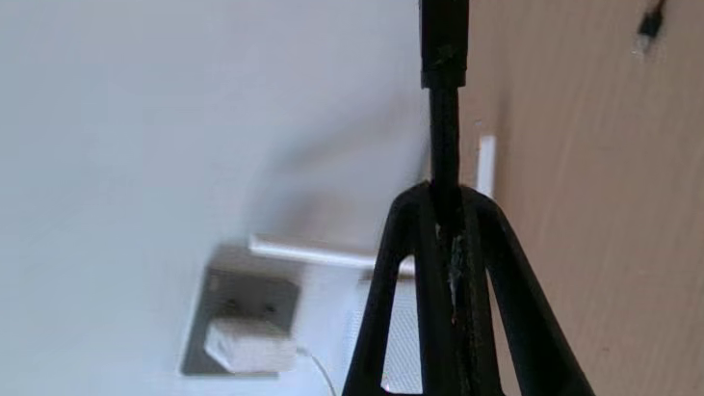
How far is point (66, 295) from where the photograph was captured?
1.409ft

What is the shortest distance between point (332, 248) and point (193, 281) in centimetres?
11.1

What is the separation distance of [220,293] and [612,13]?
37.0 centimetres

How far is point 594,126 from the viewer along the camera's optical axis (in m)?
0.466

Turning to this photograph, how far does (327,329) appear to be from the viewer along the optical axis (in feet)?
1.879

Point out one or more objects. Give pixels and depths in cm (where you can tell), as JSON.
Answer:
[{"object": "router", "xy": [404, 340]}, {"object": "dark grey wall socket", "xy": [232, 295], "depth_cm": 50.5}, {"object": "white adapter", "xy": [246, 347], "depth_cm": 48.9}, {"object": "black ethernet cable", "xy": [445, 118]}]

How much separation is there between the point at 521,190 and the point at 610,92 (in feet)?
0.328

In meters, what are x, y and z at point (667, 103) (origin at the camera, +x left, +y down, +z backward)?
(-0.218, -0.066, -0.426)

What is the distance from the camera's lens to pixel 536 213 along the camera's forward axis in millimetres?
490

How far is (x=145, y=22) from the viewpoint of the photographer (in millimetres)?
426

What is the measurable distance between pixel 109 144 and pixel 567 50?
0.349 metres

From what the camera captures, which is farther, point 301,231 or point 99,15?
point 301,231

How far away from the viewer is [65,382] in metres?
0.440

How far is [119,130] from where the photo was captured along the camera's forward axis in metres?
0.429

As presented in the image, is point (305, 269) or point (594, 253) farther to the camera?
point (305, 269)

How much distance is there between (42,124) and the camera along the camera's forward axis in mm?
402

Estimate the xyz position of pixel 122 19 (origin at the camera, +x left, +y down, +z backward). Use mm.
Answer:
(146, -114, -417)
